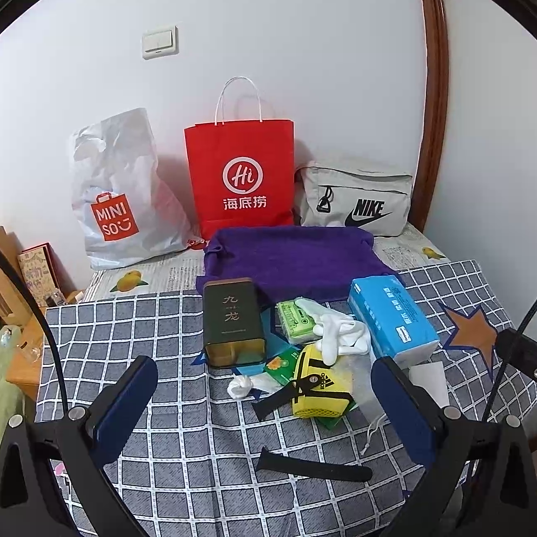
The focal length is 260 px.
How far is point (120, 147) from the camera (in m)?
0.35
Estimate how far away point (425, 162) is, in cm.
65.9
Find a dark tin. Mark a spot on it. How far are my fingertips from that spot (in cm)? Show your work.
Where the fingertips would meet: pixel (263, 351), depth ≈ 13.1 cm
Dark tin: pixel (233, 323), depth ≈ 32.7 cm
Forward = object depth − fingertip depth = 32.7 − 13.1 = 19.6 cm
Right of the fingertips ≈ -4.0 cm
Down from the fingertips ≈ 1.5 cm
Total distance = √(forward² + right² + down²) = √(19.6² + (-4.0)² + 1.5²) = 20.1 cm
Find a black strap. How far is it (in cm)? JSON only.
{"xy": [313, 468], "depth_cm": 23.3}
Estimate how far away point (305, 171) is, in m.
0.57
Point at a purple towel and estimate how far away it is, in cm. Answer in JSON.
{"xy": [290, 258], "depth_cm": 53.3}
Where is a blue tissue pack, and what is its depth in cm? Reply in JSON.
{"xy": [392, 319], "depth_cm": 33.1}
